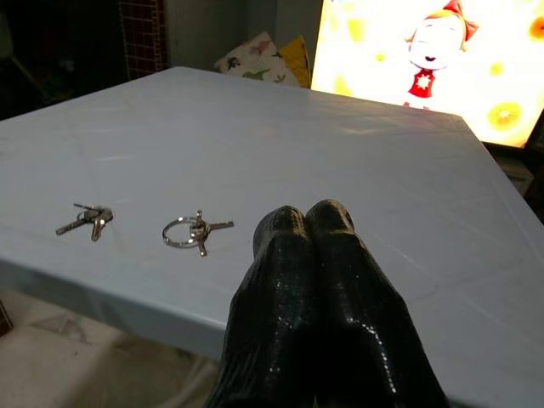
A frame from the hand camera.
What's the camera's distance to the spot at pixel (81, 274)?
27.2 cm from the camera.

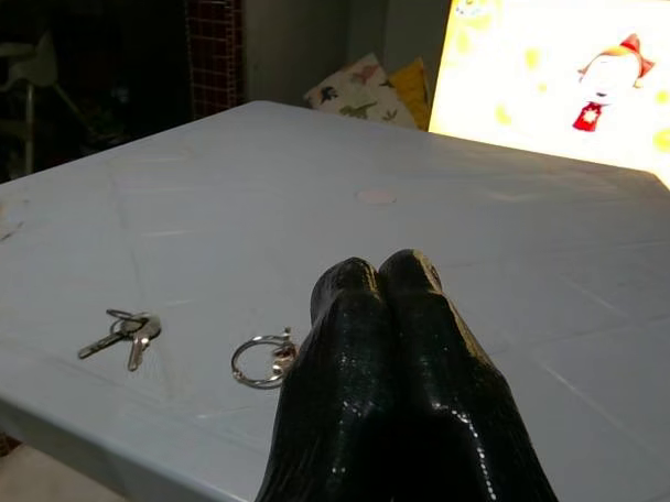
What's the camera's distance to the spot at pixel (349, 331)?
6.6 cm from the camera.

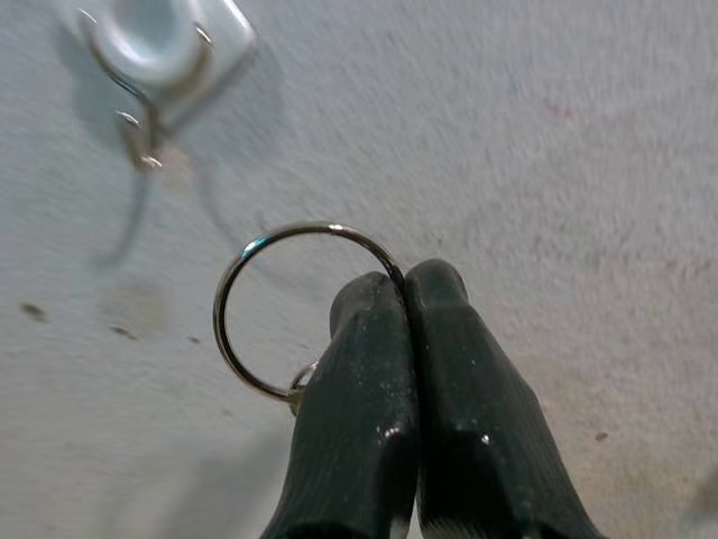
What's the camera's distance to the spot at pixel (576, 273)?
12.4 cm from the camera.

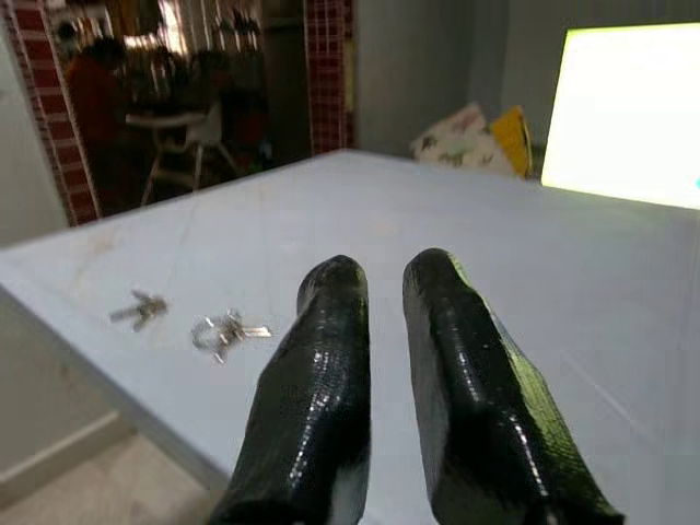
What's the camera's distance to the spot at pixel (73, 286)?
47.8 cm from the camera.

